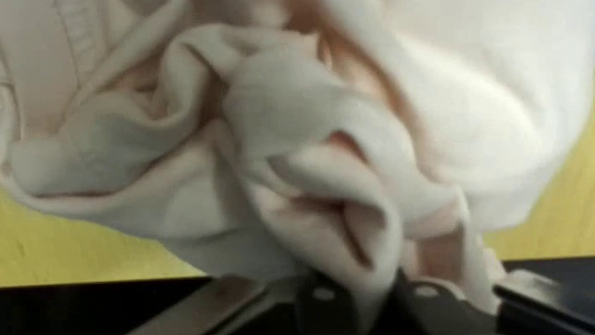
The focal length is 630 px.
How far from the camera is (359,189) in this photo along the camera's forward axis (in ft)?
0.429

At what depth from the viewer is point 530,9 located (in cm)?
14.9

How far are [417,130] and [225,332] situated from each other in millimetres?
63

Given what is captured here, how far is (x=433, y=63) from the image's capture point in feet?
0.473

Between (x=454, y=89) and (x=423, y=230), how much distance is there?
0.104ft

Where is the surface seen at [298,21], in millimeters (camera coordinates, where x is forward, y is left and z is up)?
(148, 0, 33)

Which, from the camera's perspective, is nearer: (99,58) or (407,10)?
(407,10)

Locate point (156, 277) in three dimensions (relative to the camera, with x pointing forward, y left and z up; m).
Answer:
(0.291, 0.066, -0.052)

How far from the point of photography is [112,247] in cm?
27.7

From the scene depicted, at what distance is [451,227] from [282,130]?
46 millimetres

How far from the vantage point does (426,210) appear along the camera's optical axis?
0.142 meters

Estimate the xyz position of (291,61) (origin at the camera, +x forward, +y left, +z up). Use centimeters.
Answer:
(13.5, 0.2, 2.2)

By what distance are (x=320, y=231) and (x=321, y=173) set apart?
0.048 ft

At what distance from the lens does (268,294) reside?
126 mm

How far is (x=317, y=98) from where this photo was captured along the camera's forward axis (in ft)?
0.428

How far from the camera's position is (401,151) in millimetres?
135

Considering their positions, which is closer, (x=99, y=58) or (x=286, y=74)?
(x=286, y=74)

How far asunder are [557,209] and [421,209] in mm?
143

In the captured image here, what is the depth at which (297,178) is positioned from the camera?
0.134 metres

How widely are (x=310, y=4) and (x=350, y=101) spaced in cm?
2.7
